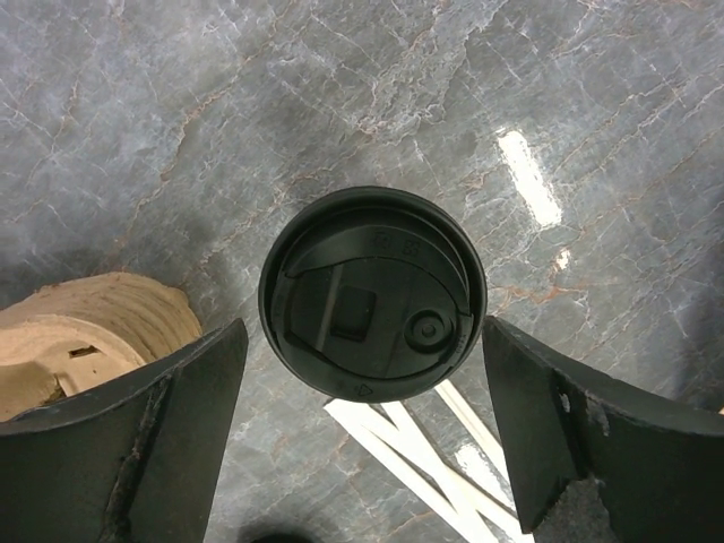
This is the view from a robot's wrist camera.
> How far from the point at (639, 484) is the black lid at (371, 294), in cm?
11 cm
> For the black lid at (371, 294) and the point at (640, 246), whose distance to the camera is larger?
The point at (640, 246)
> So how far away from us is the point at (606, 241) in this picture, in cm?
26 cm
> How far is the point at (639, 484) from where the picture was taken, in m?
0.06 m
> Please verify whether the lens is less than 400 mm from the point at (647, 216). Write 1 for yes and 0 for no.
1
